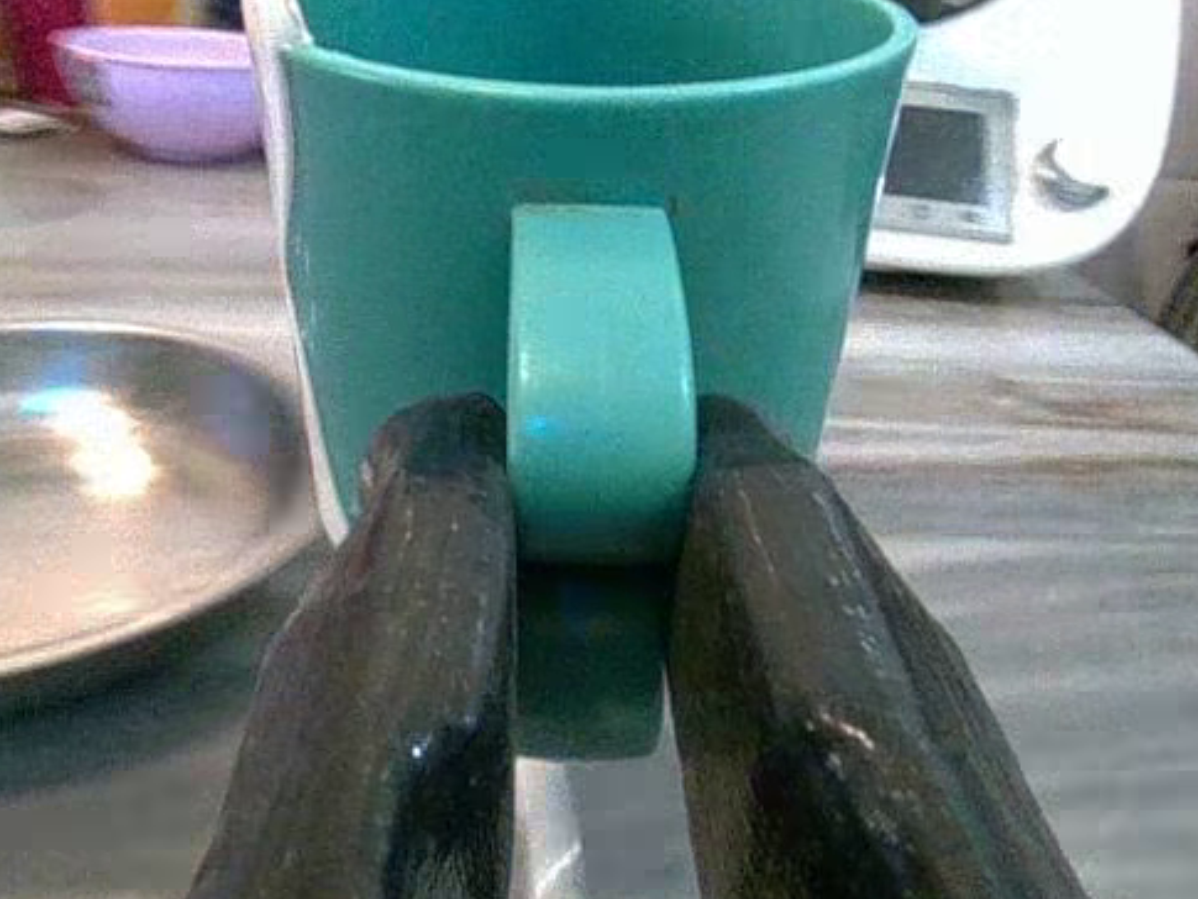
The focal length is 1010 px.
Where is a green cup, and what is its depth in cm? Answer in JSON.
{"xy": [569, 230], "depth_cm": 9.2}
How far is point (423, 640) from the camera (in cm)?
6.1
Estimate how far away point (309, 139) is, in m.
0.11
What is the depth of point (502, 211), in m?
0.10
